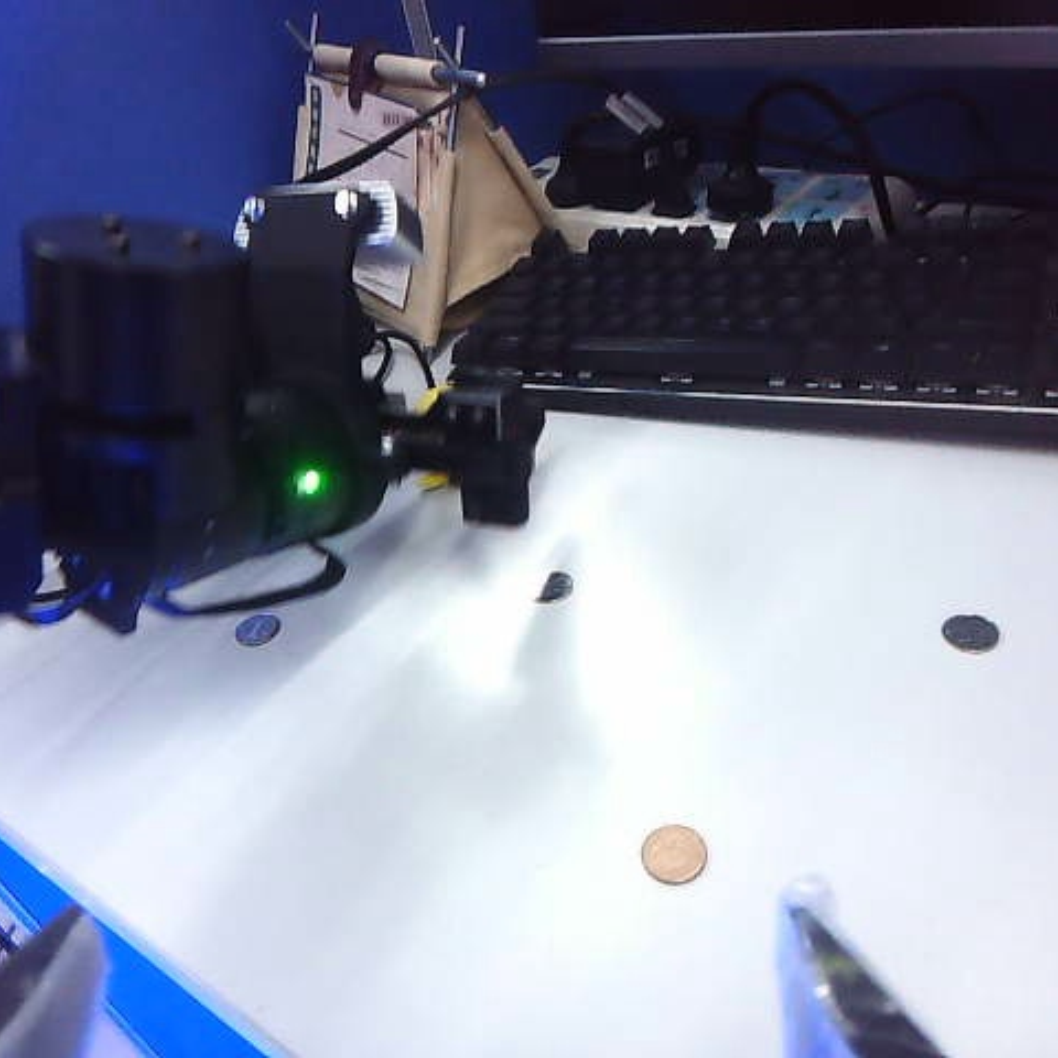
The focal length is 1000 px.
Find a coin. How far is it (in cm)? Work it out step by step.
Pixel: (673, 851)
Opposite edges: (640, 855), (708, 855)
Size in the image = 708 - 640 = 68 px
Physical size: about 2.1 cm
Distance from the camera = focal length * physical size / size in the image = 1000 * 2.1 / 68 = 30.9 cm
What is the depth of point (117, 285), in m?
0.268
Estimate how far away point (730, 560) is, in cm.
41.4
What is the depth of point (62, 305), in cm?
27.0
